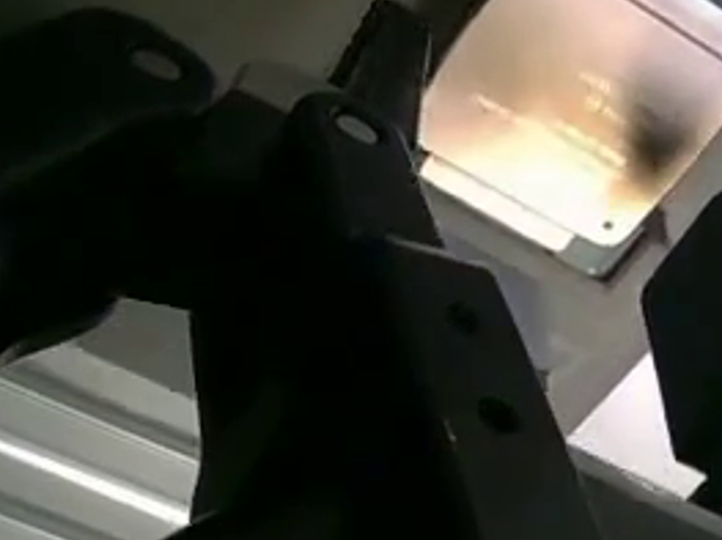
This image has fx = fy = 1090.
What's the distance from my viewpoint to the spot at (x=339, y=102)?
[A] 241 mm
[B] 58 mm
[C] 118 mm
C
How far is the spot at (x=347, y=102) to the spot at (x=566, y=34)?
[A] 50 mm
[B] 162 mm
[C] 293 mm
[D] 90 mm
A
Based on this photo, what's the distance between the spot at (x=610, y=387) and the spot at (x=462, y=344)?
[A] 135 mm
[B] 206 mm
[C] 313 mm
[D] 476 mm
A
